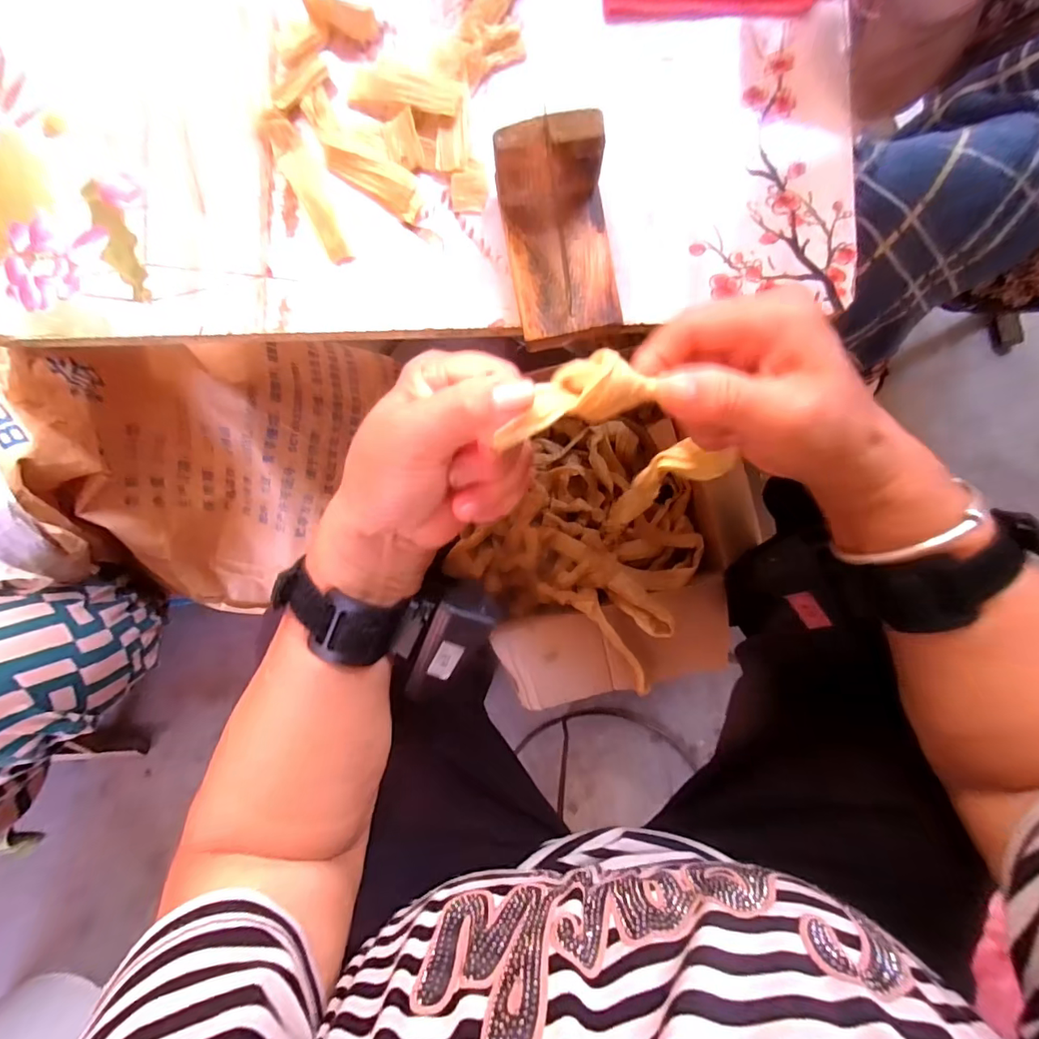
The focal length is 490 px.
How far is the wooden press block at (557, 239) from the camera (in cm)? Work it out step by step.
Opposite edges: (544, 114), (572, 334)
Actual span ≈ 13.1 cm
Span in the image = √((572 − 544)² + (334 − 114)²) = 222 px
Depth = focal length × actual span / span in the image = 490 × 13.1 / 222 = 28.9 cm
